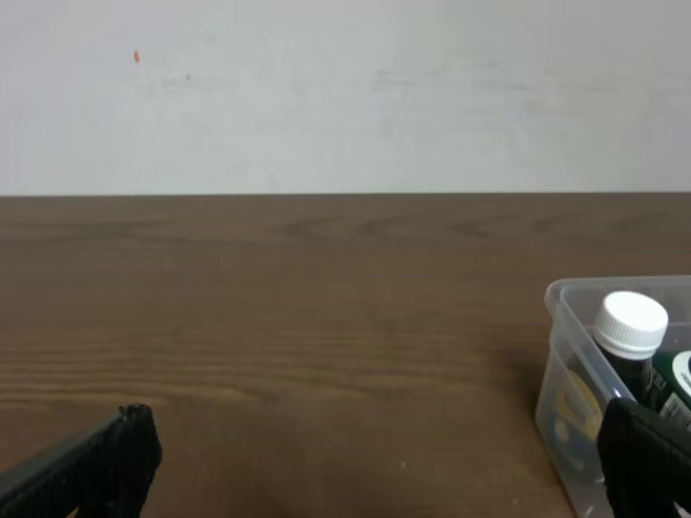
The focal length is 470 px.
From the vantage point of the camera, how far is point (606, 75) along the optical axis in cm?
54.9

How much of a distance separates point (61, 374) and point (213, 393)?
11.5 cm

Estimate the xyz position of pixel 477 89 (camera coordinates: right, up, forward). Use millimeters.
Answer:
(159, 204, 556)

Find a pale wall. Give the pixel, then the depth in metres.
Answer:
(364, 87), 0.553 metres

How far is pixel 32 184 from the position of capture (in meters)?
0.606

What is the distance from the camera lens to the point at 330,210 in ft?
1.902

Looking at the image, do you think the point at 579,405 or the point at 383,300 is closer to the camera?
the point at 579,405

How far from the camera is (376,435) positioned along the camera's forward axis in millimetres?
296

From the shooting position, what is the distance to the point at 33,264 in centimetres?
47.2

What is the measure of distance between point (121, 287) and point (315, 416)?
0.238 meters

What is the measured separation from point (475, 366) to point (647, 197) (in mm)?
451

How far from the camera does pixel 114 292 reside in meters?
0.430

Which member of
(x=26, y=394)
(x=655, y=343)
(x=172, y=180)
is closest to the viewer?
(x=655, y=343)

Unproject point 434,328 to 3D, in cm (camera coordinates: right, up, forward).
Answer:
(7.4, -5.8, 38.6)

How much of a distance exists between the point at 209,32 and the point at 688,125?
1.988ft

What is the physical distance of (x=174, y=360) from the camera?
1.164ft

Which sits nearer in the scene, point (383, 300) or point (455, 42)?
point (383, 300)

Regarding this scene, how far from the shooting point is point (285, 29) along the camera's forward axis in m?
0.519
